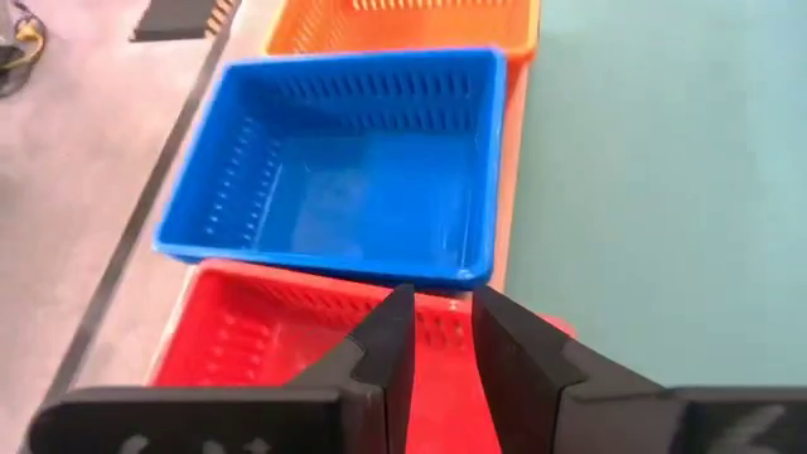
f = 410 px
how far is the hand from the orange basket located at column 323, row 25 at the finger tips
(in cm)
Answer:
32.0 centimeters
Q: in the gripper frame, how should the end effector translate to align with the red basket located at column 267, row 317? (in cm)
Answer:
left by 9.2 centimeters, down by 7.4 centimeters
aligned with the blue basket located at column 337, row 184 within 2.9 centimeters? Yes or no?
Answer:
no
